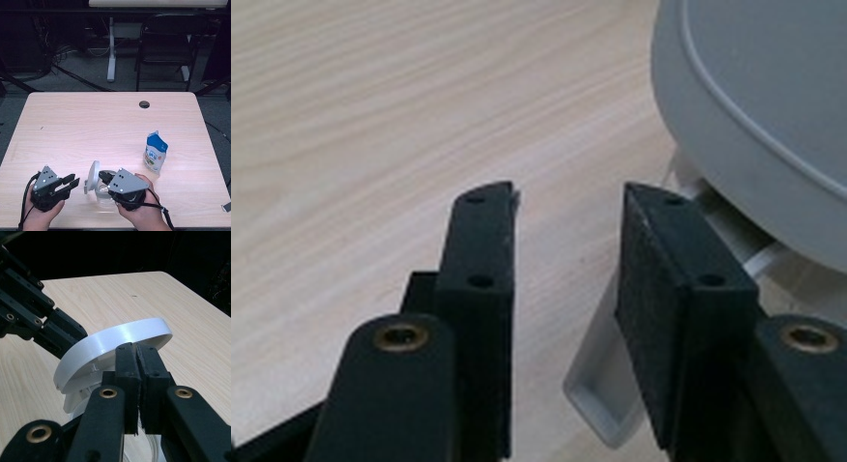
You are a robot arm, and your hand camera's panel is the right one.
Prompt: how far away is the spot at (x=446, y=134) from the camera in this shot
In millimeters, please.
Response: Approx. 263 mm.

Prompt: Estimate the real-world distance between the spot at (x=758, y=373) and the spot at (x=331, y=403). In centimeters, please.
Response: Approx. 4.7 cm.

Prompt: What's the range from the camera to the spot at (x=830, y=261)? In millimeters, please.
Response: Approx. 123 mm.

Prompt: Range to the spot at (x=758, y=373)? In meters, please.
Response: Approx. 0.075 m.

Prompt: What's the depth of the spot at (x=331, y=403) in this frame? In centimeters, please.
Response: Approx. 6.6 cm.

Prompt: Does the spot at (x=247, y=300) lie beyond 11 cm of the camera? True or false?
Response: True.

